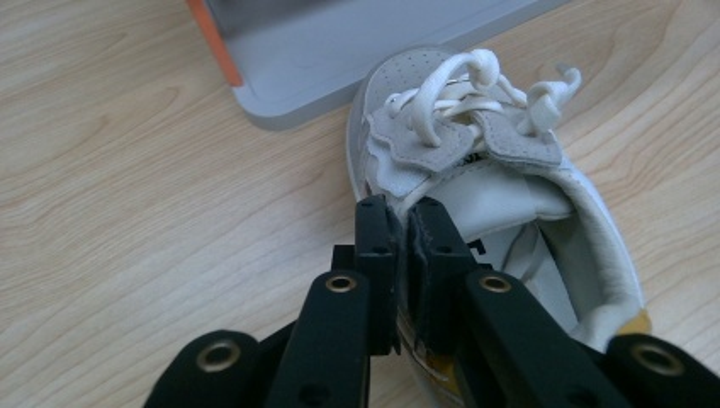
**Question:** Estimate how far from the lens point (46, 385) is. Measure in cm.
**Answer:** 15.4 cm

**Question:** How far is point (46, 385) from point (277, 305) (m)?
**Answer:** 0.101 m

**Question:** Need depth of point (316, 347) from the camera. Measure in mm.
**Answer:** 56 mm

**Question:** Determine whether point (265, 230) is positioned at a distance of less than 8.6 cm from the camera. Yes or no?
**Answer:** no

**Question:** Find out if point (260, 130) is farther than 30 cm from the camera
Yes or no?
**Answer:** no

